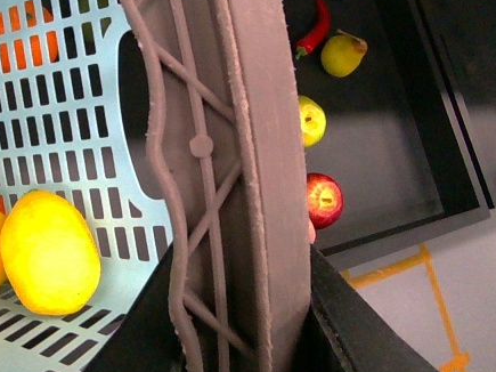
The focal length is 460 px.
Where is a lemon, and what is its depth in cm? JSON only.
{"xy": [51, 260], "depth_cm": 26.9}
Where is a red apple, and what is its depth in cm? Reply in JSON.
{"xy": [325, 200], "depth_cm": 64.6}
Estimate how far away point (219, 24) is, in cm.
6.5
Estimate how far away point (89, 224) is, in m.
0.308
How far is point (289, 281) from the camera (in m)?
0.067
